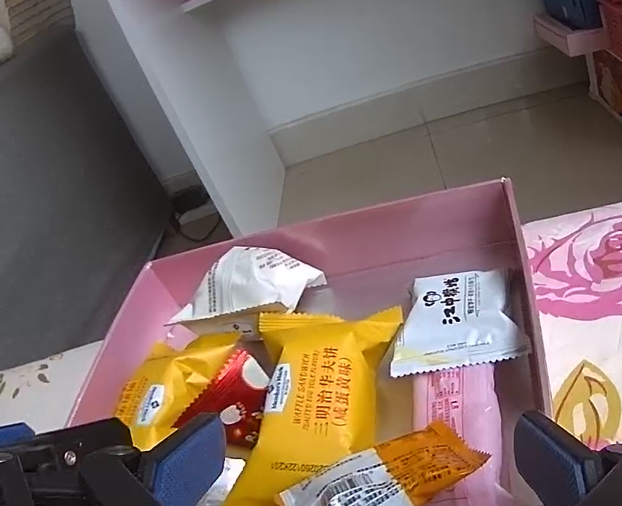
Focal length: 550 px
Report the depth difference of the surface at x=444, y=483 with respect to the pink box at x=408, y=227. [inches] -6.2
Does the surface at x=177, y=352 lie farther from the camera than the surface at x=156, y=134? No
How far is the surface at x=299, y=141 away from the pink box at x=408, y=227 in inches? 36.4
